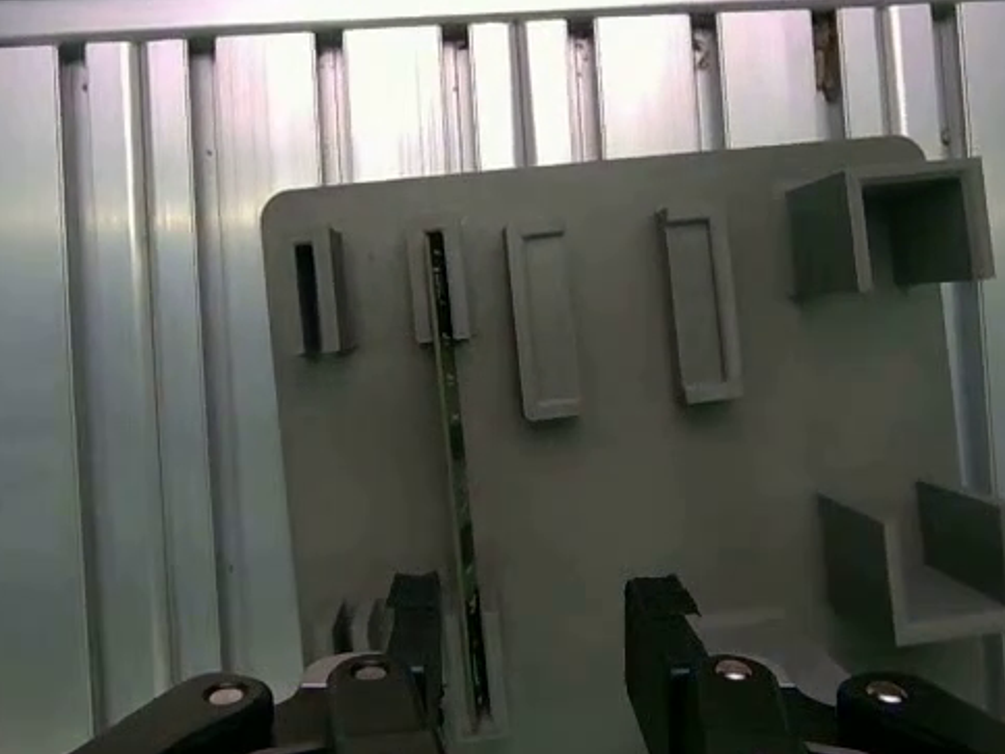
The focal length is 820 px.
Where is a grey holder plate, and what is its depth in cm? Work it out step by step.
Pixel: (648, 439)
Opposite edges: (290, 502), (953, 437)
Span in the image = sqrt((953 - 290)**2 + (502 - 437)**2) = 666 px
Physical span ~ 20.6 cm
Depth = focal length * physical span / span in the image = 820 * 20.6 / 666 = 25.4 cm
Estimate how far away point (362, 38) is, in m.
0.260
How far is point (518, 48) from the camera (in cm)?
26.2
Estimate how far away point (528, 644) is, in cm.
24.7
